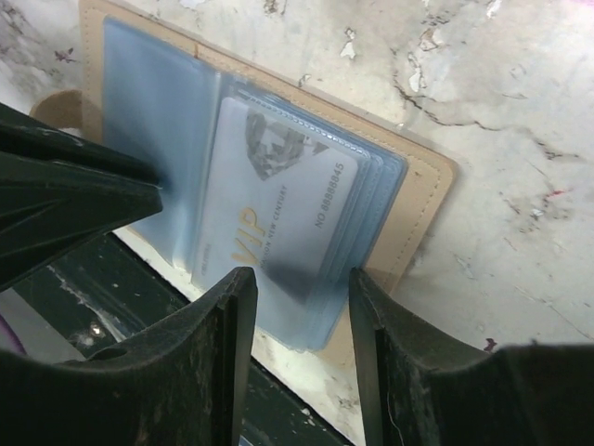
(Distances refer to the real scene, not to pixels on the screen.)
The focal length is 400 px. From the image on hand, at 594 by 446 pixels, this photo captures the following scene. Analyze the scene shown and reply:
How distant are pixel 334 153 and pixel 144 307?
16.3cm

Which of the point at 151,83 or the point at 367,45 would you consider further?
the point at 151,83

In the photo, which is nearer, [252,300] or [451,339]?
[451,339]

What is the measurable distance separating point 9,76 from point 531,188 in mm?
253

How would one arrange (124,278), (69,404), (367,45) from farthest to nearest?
(124,278), (367,45), (69,404)

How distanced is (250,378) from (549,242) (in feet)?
0.53

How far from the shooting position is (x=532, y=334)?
128 millimetres

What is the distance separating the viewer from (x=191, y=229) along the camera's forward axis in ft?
0.60

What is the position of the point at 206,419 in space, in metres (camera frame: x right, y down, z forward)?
(-0.018, 0.039, 0.080)

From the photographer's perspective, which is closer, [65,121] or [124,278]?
[65,121]

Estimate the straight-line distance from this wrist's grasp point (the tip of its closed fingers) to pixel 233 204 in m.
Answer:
0.04

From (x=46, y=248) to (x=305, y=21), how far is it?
0.423 ft

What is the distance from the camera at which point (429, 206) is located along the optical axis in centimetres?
12.7

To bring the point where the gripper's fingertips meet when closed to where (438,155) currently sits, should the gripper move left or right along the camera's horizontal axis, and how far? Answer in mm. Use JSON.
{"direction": "right", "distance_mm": 41}

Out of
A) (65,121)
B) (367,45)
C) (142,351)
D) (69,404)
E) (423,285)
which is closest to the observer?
(69,404)

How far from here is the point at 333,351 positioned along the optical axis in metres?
0.18

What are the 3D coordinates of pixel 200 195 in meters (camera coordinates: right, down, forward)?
(-0.040, -0.011, 0.172)

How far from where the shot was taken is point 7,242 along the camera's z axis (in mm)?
152

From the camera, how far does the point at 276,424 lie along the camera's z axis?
0.22 meters

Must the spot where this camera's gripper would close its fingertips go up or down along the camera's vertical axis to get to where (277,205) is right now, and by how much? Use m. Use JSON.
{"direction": "up", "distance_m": 0.026}

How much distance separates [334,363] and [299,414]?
0.05 meters

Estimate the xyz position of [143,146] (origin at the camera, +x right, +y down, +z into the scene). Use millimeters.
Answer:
(-68, -34, 181)

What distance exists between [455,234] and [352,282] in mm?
37

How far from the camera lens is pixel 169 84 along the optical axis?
161mm

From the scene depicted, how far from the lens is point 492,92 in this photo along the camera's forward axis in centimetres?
10.9

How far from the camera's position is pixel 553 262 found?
0.12 m

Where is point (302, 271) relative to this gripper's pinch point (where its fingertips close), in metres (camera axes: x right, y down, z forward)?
(0.001, -0.001, 0.009)
